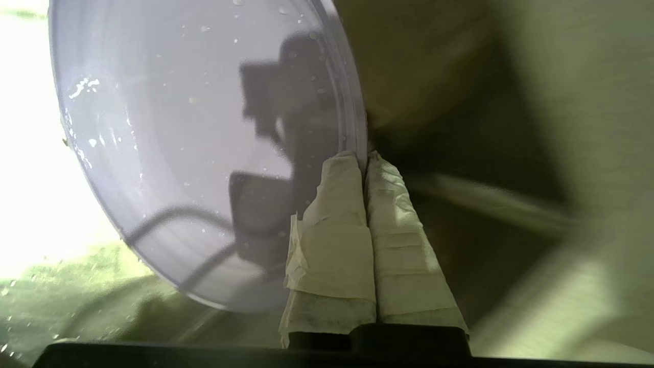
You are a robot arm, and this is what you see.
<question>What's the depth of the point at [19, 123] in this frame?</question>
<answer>~26.8 centimeters</answer>
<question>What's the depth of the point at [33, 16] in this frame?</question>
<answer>~25.9 centimeters</answer>
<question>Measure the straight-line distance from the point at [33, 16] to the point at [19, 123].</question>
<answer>~8.6 centimeters</answer>
